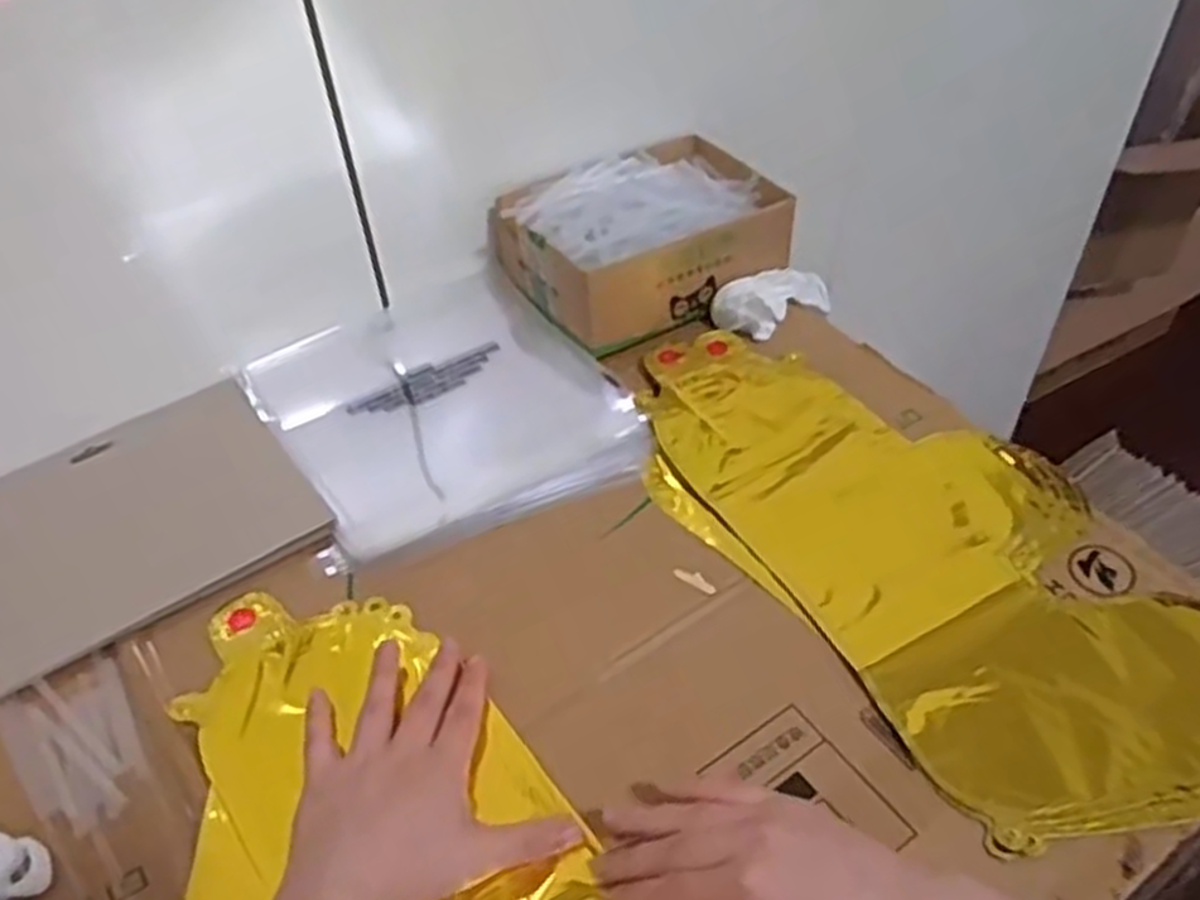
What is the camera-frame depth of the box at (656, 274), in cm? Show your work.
Edge pixels: (514, 287), (795, 197)
Real size across the line of sight ≈ 21.4 cm
Size in the image = √((795 - 514)² + (287 - 197)²) = 295 px
Focal length ≈ 970 px
Distance from the camera = focal length · real size / size in the image = 970 · 21.4 / 295 = 70.4 cm
